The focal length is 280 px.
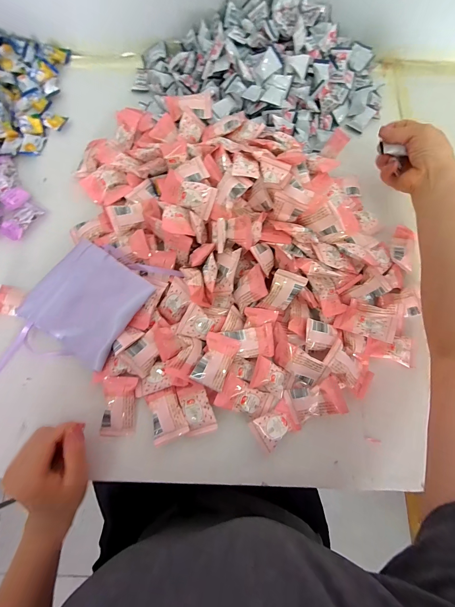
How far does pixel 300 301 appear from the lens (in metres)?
0.366

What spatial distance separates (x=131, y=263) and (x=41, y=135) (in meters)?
0.293

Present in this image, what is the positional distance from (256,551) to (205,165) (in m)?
0.429

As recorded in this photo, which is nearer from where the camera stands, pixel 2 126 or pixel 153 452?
pixel 153 452

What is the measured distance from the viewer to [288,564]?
8.79 inches

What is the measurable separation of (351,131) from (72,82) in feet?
1.621

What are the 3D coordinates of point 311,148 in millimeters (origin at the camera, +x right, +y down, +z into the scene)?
(139, -256, 463)

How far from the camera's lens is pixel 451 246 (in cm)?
30.6

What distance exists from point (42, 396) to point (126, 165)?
325mm

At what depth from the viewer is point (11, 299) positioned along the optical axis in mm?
381

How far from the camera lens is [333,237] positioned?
0.382 m

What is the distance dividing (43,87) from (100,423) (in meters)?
0.567

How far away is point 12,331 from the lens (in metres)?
0.372

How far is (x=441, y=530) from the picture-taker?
189mm

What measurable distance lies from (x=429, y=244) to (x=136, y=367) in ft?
1.247

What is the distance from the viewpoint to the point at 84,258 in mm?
384

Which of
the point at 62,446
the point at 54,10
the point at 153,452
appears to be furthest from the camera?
the point at 54,10

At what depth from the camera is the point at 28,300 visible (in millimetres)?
372

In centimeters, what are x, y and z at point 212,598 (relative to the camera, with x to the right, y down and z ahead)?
(-1.1, 22.4, 21.4)

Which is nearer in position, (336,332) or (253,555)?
(253,555)

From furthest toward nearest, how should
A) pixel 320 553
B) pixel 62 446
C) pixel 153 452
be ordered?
pixel 153 452 → pixel 62 446 → pixel 320 553

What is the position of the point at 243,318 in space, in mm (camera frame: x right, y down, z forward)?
(21, 19, 365)
